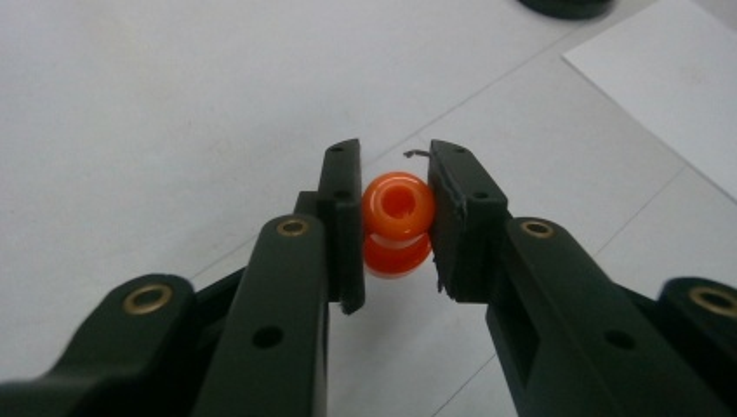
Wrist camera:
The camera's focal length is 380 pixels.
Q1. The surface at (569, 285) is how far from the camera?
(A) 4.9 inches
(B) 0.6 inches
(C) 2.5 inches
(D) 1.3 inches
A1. (C) 2.5 inches

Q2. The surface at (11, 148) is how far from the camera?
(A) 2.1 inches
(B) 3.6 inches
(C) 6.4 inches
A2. (C) 6.4 inches

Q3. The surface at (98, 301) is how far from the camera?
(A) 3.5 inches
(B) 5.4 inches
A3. (B) 5.4 inches

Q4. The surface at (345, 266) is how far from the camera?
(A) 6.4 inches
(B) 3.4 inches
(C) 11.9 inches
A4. (B) 3.4 inches

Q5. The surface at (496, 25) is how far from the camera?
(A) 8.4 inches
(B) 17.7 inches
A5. (A) 8.4 inches

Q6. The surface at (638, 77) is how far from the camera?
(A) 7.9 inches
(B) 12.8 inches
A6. (A) 7.9 inches

